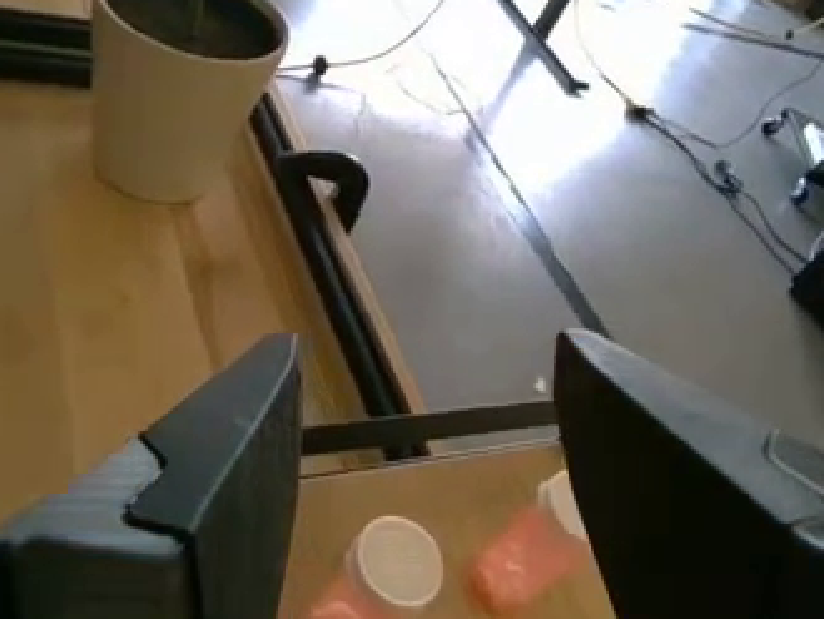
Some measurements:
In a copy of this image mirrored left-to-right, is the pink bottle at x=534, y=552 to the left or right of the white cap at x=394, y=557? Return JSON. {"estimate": "left"}
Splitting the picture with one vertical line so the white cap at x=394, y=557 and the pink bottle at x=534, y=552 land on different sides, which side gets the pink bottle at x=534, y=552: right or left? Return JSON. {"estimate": "right"}
